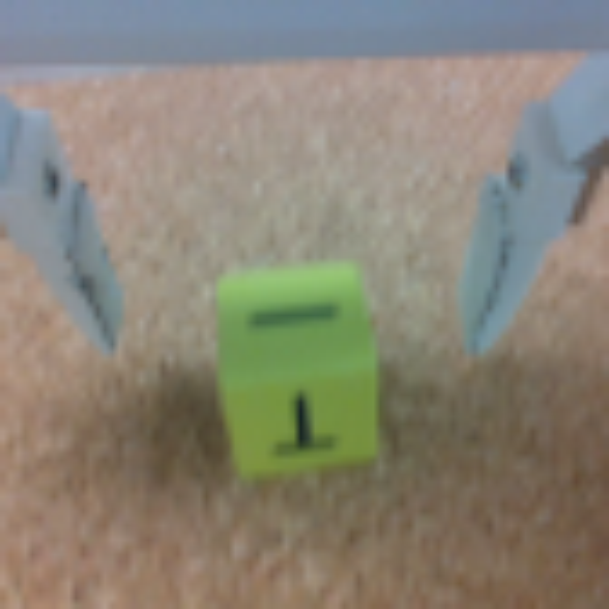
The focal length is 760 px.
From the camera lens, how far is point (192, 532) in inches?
6.90

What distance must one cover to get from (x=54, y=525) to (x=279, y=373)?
0.217 ft

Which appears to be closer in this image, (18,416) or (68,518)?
(68,518)

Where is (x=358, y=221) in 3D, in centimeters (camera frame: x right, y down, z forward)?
(1.5, -2.8, 24.9)

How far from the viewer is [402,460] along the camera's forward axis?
185 mm

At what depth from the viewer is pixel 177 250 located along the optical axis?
0.24m

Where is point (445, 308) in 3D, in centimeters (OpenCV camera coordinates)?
(3.9, 0.1, 22.0)

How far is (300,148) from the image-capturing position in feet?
0.92

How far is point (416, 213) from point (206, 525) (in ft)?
0.41

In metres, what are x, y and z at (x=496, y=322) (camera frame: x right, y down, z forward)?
(0.043, 0.004, 0.176)

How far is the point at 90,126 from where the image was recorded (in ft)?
0.98

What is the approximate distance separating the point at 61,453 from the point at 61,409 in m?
0.01

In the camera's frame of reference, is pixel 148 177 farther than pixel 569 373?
Yes

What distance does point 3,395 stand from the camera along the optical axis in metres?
0.21

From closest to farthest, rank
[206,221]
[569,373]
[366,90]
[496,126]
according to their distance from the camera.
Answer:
[569,373], [206,221], [496,126], [366,90]

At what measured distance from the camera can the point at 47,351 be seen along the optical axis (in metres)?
0.22

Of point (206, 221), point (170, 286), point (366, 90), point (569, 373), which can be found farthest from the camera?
point (366, 90)

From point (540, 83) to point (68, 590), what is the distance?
9.69 inches

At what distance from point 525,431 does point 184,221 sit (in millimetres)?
130

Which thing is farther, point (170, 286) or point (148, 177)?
point (148, 177)

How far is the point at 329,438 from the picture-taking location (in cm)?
17.7

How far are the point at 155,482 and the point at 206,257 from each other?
0.266 ft

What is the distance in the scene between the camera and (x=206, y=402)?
0.660ft
